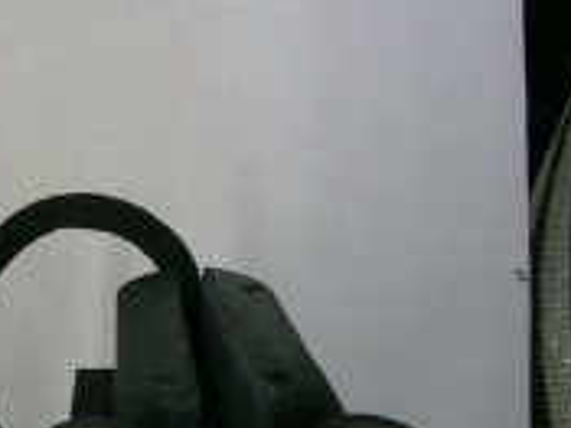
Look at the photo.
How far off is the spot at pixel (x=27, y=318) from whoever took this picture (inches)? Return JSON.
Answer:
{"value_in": 6.1}
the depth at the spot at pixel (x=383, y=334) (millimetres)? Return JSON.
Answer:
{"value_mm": 168}
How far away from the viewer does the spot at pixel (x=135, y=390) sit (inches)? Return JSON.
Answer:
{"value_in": 3.0}
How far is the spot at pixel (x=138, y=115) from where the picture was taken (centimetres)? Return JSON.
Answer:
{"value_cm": 17.3}
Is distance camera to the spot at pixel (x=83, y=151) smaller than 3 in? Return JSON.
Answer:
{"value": false}
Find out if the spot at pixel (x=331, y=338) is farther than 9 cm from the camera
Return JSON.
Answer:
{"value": true}
